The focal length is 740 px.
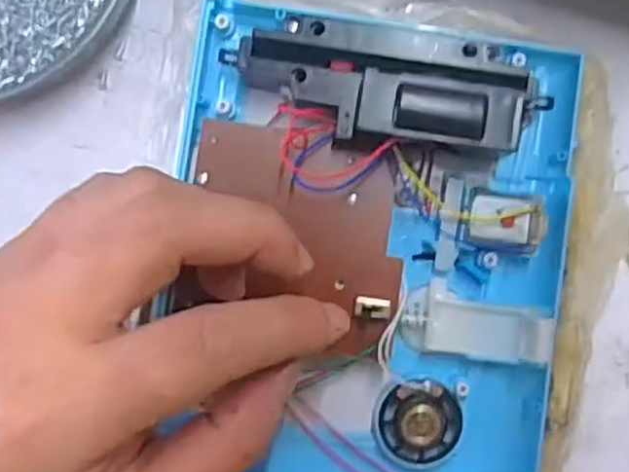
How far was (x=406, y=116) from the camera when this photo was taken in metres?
0.219

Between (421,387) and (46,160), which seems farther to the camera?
(46,160)

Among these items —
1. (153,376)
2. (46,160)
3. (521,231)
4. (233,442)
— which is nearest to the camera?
(153,376)

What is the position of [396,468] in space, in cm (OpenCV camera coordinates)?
(2.9, 8.0, 25.5)

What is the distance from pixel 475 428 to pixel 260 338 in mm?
103

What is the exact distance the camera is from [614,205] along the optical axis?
24.4 cm

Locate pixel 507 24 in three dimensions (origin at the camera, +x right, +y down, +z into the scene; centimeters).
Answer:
(7.1, -7.7, 26.0)

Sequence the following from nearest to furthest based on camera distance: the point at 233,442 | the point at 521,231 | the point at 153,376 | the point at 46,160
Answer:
the point at 153,376, the point at 233,442, the point at 521,231, the point at 46,160

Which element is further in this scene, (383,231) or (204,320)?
(383,231)

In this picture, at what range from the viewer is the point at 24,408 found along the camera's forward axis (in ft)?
0.581

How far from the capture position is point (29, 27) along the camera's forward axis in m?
0.284

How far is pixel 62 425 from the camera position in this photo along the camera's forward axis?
0.580 ft

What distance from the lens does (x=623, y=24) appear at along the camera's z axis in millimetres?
283

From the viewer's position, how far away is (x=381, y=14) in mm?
255

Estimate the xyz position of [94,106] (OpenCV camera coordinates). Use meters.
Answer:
(-0.085, -0.051, 0.296)

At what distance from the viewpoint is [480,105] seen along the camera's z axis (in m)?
0.218

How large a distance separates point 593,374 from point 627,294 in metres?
0.034

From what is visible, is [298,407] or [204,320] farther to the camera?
[298,407]

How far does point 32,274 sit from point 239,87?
10.3cm

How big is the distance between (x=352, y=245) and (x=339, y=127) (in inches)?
1.62

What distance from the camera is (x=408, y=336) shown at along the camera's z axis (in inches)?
10.19

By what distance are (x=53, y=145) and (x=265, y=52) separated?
110 millimetres
